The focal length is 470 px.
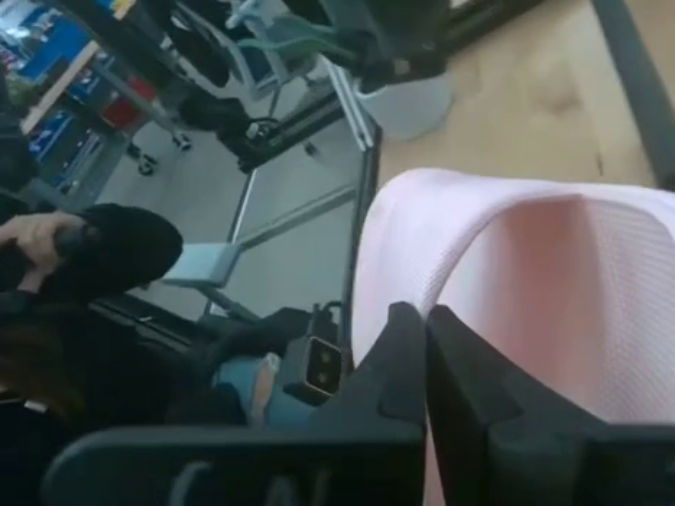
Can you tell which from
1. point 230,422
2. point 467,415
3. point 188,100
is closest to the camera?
point 467,415

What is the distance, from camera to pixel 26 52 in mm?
3379

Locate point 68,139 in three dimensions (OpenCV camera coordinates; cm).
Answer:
(-192.6, -82.1, 357.1)

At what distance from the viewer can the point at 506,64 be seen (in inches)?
19.55

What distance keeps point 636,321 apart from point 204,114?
0.689 metres

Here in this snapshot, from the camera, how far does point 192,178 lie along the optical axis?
3335mm

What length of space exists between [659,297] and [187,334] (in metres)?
0.983

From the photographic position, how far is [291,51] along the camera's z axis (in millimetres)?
459

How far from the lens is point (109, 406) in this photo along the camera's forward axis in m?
0.779

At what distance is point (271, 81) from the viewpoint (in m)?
2.216

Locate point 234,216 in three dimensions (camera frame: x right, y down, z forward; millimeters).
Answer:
(-542, -199, 2592)

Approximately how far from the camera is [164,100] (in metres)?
0.677

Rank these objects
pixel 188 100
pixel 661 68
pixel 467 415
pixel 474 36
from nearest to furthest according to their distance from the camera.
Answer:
pixel 467 415, pixel 661 68, pixel 474 36, pixel 188 100

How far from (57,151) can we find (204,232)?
1581 millimetres

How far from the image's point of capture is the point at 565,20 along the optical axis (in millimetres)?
470

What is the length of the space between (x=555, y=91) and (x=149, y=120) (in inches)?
144.25

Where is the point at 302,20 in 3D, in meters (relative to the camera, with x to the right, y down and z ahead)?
(-0.033, -0.230, 0.468)

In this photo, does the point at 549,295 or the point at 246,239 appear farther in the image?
the point at 246,239

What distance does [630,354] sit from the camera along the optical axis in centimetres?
10.7

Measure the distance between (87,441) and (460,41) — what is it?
2.048 feet

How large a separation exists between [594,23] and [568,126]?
136 millimetres

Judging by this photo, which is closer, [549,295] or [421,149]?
[549,295]

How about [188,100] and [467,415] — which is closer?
[467,415]
